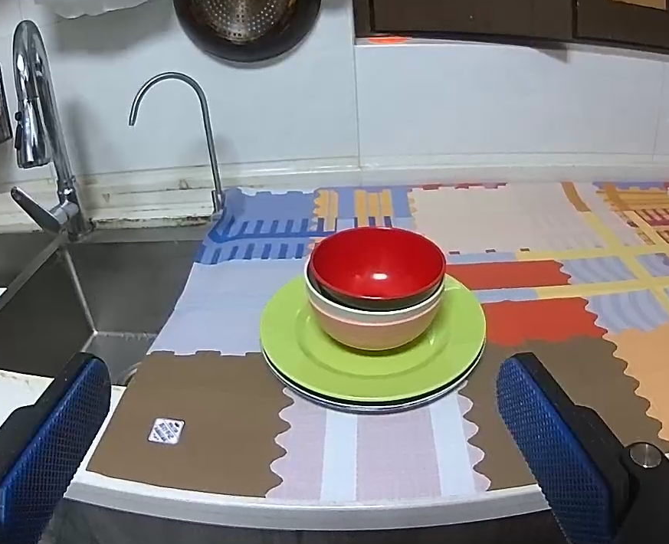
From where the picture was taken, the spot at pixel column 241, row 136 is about 71.4 centimetres away.
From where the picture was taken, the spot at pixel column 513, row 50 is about 63.3 centimetres away.
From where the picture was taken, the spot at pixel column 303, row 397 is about 38.6 centimetres away.
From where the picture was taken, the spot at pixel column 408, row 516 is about 29.7 centimetres away.
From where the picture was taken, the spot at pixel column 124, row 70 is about 65.0 centimetres away.
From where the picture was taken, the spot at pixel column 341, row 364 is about 40.5 centimetres away.
